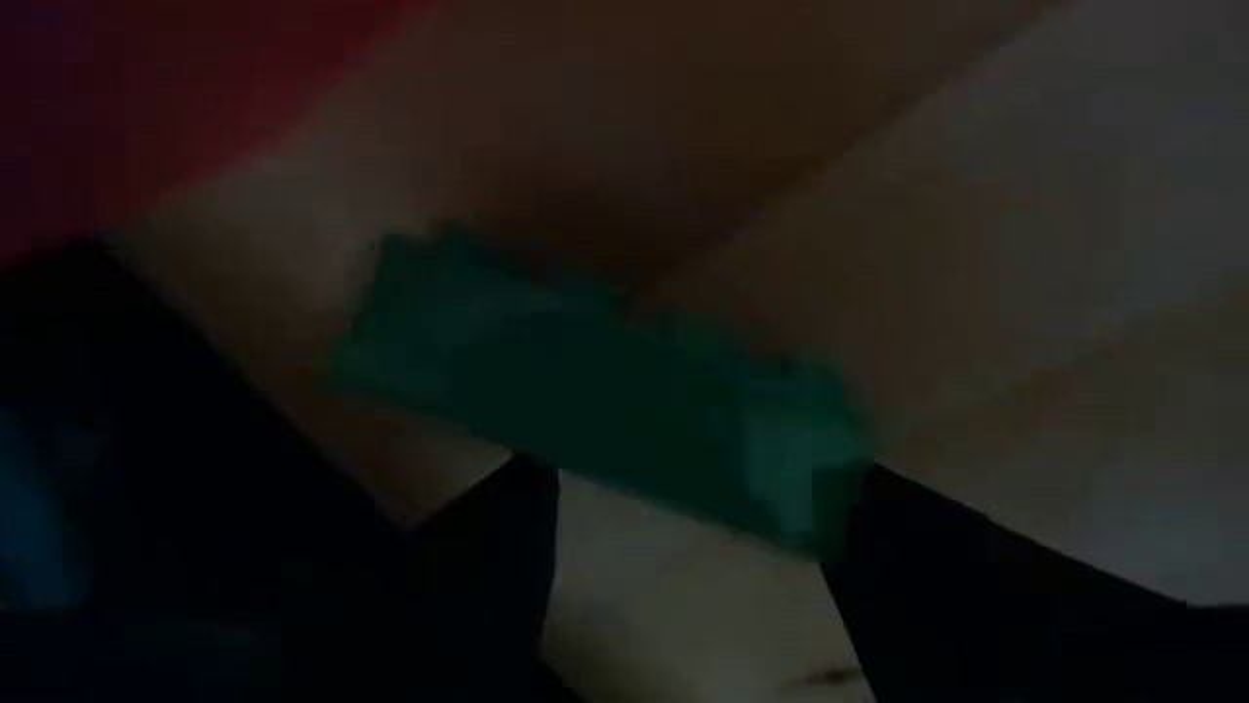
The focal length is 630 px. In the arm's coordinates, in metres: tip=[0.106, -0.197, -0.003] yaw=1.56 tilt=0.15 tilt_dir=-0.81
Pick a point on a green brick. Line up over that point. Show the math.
Green brick: at (607, 399)
Spot straight below the gripper: (688, 439)
Offset right in the image ~ -0.011 m
Offset up in the image ~ 0.022 m
Image right, in the arm's axes = (cos(yaw), sin(yaw)) = (cos(1.56), sin(1.56)) = (0.011, 1.000)
Image up, in the arm's axes = (-sin(yaw), cos(yaw)) = (-1.000, 0.011)
Move = offset right * image right + offset up * image up = -0.011 * (0.011, 1.000) + 0.022 * (-1.000, 0.011) = (-0.022, -0.011) m
New position = tip + move = (0.106, -0.197) + (-0.022, -0.011) = (0.084, -0.208) m
Distance to move = sqrt((-0.022)**2 + (-0.011)**2) = 0.025 m
Already lined up (within 0.02 m)? 0.025 >= 0.02, so no
